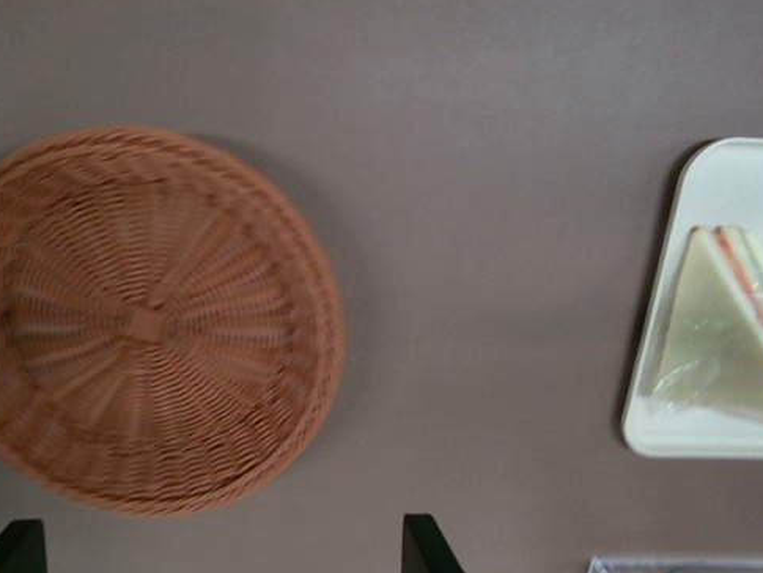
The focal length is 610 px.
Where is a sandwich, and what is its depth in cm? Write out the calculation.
Position in the image: (733, 356)
Edge pixels: (729, 410), (753, 240)
Size in the image = √((753 − 729)² + (410 − 240)²) = 172 px
Actual size ≈ 14.7 cm
Depth = focal length × actual size ÷ size in the image = 610 × 14.7 ÷ 172 = 52.1 cm
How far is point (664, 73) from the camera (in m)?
0.432
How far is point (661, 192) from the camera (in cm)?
46.0
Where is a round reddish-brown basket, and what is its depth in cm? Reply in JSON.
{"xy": [136, 317], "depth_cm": 47.1}
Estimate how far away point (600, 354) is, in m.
0.503
